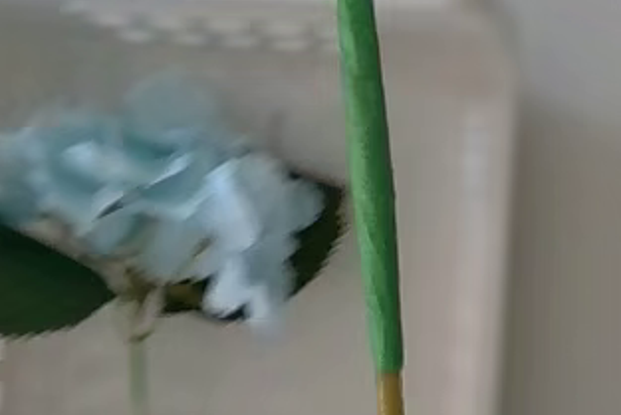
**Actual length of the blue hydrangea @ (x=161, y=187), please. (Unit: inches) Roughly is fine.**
I'd guess 5 in.

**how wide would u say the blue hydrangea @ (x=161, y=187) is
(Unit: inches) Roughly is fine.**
3 in

